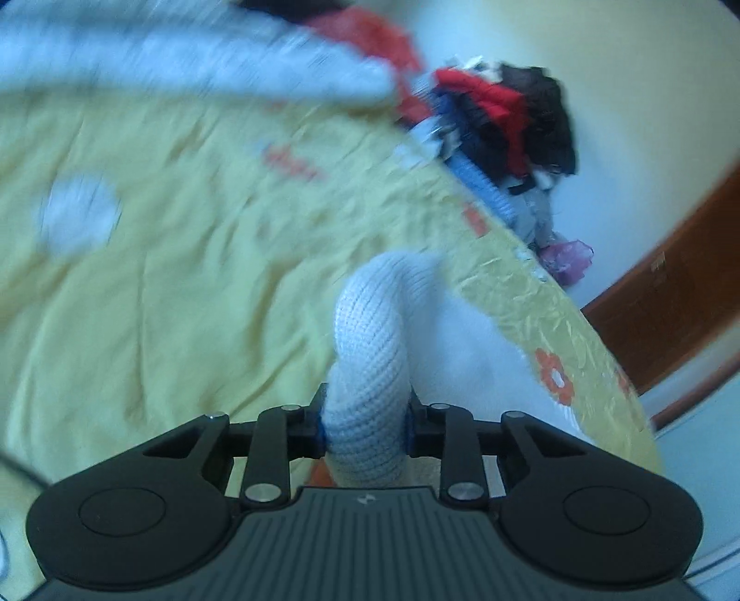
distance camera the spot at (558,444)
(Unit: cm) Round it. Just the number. 8
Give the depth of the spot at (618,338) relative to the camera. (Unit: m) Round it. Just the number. 1.96
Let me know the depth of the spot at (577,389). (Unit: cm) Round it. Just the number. 45
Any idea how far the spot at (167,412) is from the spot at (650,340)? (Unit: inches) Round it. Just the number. 107
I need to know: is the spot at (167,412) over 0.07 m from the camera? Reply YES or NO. YES
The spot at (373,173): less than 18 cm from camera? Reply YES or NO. NO
